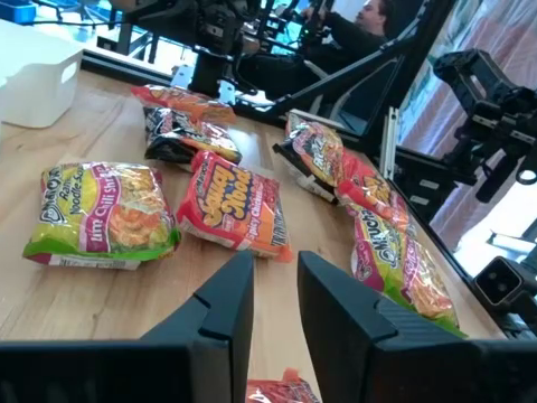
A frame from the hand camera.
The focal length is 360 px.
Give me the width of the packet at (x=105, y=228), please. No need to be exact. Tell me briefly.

The real-world width of the packet at (x=105, y=228) is close to 10 cm.

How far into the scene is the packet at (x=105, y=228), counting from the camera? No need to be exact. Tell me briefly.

Along the camera's viewing axis, the packet at (x=105, y=228) is 27 cm out.

